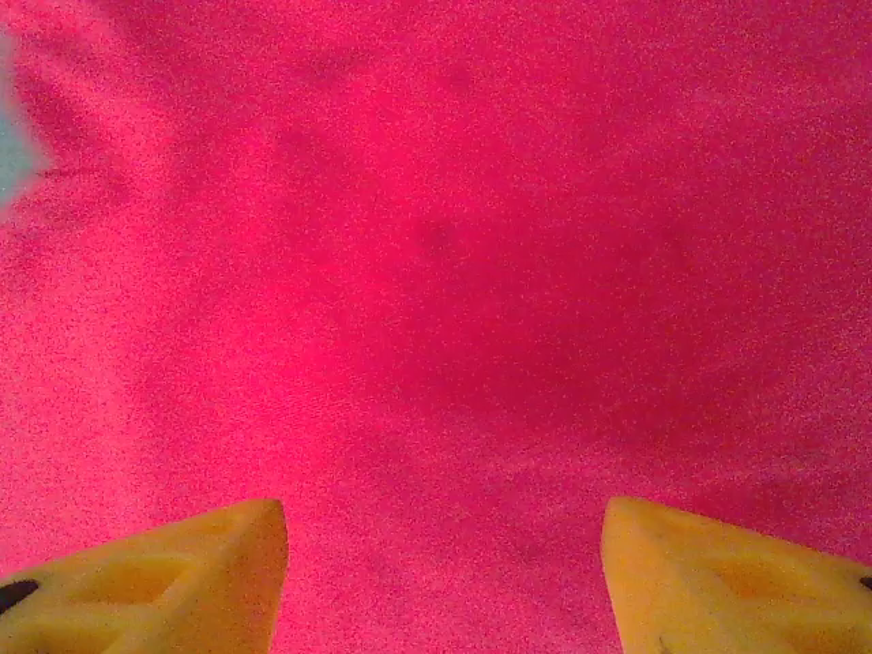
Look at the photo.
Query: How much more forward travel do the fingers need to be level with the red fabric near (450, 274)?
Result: 1.3 inches.
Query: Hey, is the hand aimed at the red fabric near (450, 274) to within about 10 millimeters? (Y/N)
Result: N.
